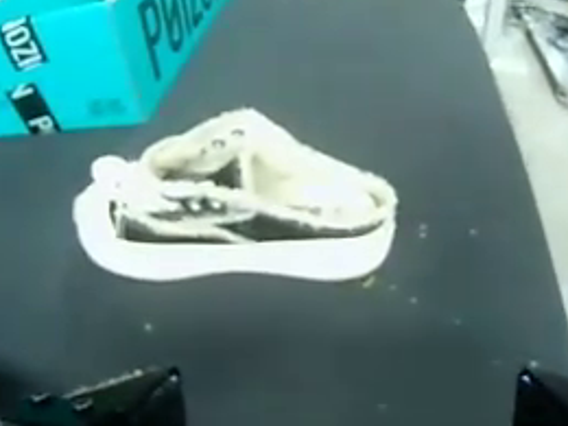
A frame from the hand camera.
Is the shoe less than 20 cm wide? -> Yes.
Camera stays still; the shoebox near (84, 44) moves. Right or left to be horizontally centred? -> Right.
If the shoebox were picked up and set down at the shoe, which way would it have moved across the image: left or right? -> Right.
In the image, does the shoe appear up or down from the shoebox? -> Down.
